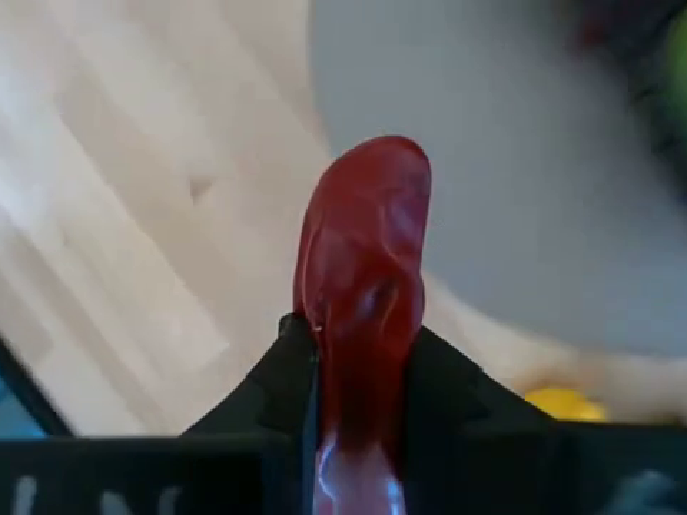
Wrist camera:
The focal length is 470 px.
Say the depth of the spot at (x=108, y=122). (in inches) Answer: 12.6 inches
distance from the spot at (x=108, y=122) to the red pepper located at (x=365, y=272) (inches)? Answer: 12.2 inches
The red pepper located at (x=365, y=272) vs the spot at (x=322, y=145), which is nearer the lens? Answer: the red pepper located at (x=365, y=272)
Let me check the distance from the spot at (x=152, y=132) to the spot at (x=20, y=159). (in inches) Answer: 4.9 inches
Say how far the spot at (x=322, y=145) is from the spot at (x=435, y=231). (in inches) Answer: 3.4 inches
